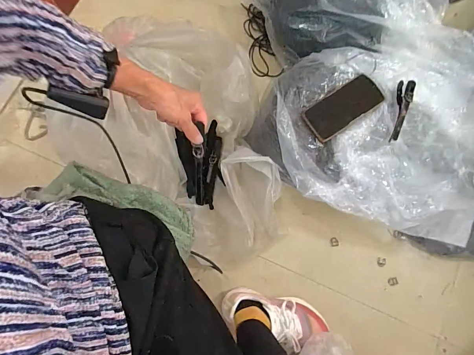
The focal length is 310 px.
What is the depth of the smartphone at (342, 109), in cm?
62.4
